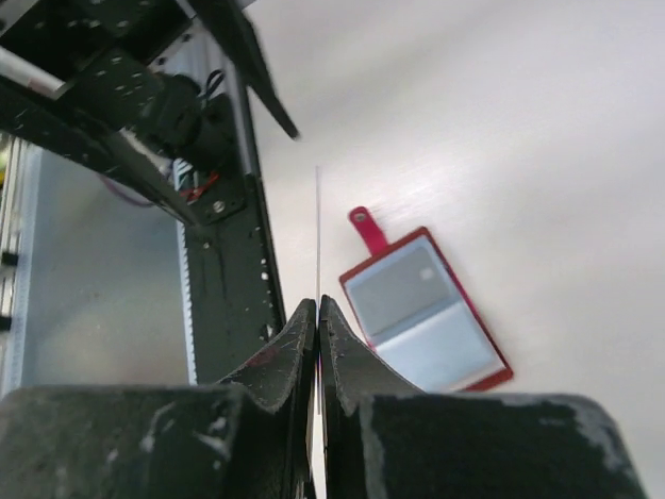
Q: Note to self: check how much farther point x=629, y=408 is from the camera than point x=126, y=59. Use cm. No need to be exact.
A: Estimated 9 centimetres.
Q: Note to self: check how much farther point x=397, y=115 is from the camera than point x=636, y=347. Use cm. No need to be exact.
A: Estimated 16 centimetres.
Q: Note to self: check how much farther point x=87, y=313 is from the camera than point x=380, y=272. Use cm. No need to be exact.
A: Estimated 20 centimetres.
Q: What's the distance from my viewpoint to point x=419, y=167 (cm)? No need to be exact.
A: Depth: 43 centimetres.
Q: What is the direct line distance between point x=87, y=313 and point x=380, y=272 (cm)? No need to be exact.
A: Around 46 centimetres.
